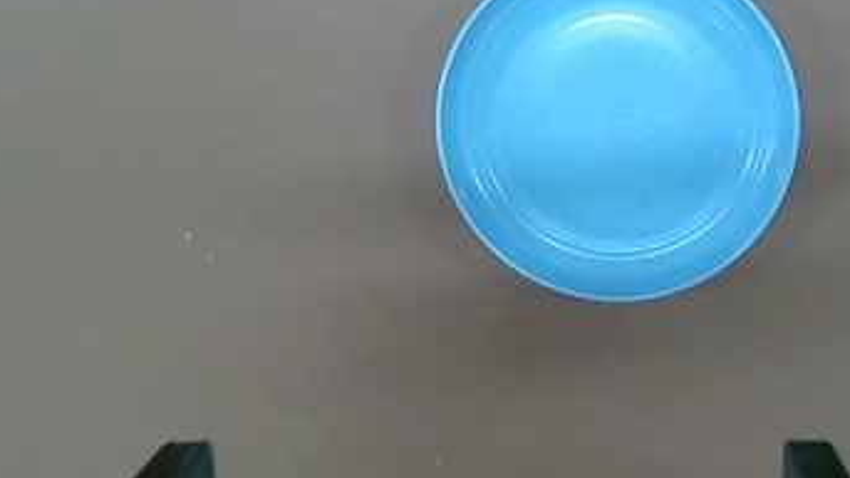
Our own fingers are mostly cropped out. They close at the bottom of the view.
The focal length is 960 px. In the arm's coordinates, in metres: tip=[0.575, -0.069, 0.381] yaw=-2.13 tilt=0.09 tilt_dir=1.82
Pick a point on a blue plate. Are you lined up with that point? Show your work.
Blue plate: at (618, 90)
Spot straight below the gripper: (588, 105)
Offset right in the picture ~ 0.017 m
Offset up in the picture ~ 0.008 m
Picture right, in the arm's axes = (cos(yaw), sin(yaw)) = (cos(-2.13), sin(-2.13)) = (-0.531, -0.848)
Picture up, in the arm's axes = (-sin(yaw), cos(yaw)) = (0.848, -0.531)
Move = offset right * picture right + offset up * picture up = 0.017 * (-0.531, -0.848) + 0.008 * (0.848, -0.531) = (-0.002, -0.019) m
Goal = tip + move = (0.575, -0.069) + (-0.002, -0.019) = (0.573, -0.088) m
Length of the move = sqrt((-0.002)**2 + (-0.019)**2) = 0.019 m
Lined up (within 0.02 m)? 0.019 < 0.02, so yes
